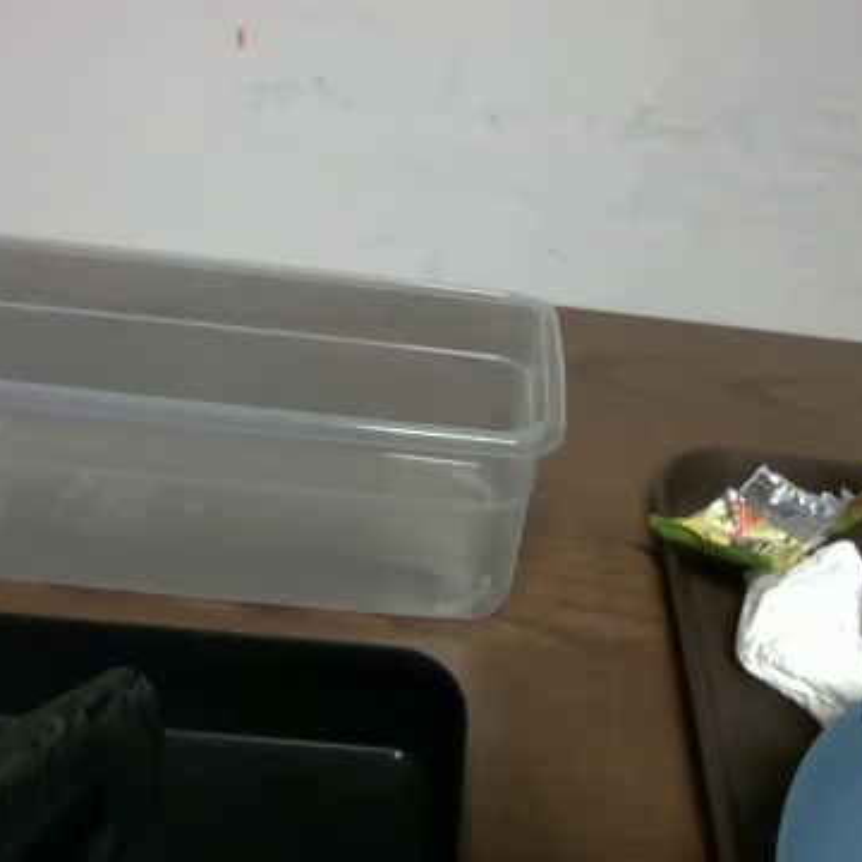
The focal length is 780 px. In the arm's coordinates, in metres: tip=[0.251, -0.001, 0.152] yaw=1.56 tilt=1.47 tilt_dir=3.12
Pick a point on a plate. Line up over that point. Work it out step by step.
Plate: at (836, 798)
Where the gripper would land: below the image
Gap right in the image ≈ 0.119 m
Gap up in the image ≈ 0.079 m
Image right, in the arm's axes = (cos(yaw), sin(yaw)) = (cos(1.56), sin(1.56)) = (0.011, 1.000)
Image up, in the arm's axes = (-sin(yaw), cos(yaw)) = (-1.000, 0.011)
Move = gap right · image right + gap up · image up = 0.119 · (0.011, 1.000) + 0.079 · (-1.000, 0.011) = (-0.078, 0.120) m
Target = tip + move = (0.251, -0.001) + (-0.078, 0.120) = (0.173, 0.119) m
Length of the move = √((-0.078)² + 0.120²) = 0.143 m
Lined up before the move (within 0.02 m)? 0.143 ≥ 0.02, so no
